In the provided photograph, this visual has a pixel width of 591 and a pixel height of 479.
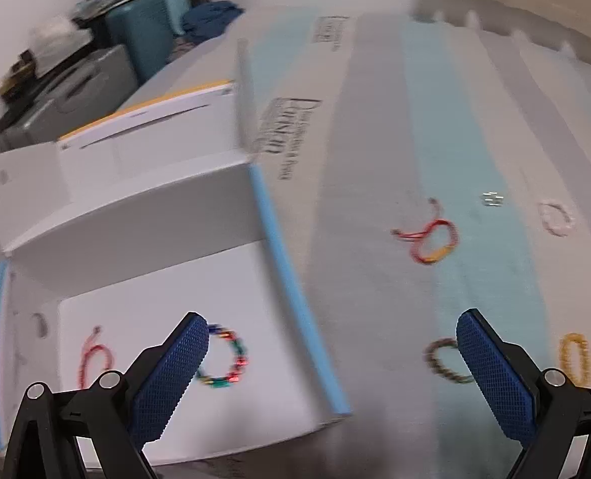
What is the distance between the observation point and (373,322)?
0.996ft

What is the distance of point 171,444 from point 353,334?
0.223 m

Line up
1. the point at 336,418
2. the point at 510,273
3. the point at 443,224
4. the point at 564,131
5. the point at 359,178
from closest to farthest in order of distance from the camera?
1. the point at 336,418
2. the point at 510,273
3. the point at 443,224
4. the point at 359,178
5. the point at 564,131

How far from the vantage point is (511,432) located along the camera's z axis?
0.058 m

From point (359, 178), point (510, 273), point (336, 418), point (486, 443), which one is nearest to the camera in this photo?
point (336, 418)

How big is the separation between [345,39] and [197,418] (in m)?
0.981

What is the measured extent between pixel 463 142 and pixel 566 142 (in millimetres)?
308

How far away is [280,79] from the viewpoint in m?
0.660

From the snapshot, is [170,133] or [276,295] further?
[170,133]

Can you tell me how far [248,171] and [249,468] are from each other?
287 mm

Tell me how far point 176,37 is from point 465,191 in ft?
3.571

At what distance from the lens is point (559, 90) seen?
614 mm

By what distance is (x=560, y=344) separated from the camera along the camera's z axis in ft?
0.811

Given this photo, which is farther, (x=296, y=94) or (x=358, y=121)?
(x=296, y=94)

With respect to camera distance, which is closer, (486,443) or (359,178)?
(486,443)

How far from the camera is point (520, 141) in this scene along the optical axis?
476 millimetres

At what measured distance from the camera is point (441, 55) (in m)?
0.717

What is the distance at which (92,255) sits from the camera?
30.6 cm

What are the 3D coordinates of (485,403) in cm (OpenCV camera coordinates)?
(18.4, 16.9, 23.5)

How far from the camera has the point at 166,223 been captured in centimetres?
30.8

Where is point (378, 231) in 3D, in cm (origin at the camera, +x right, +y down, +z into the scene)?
(10.1, -0.9, 36.8)

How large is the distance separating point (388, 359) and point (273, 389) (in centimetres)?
11.6

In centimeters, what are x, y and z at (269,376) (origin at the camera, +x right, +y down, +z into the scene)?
(-2.7, 13.3, 28.0)
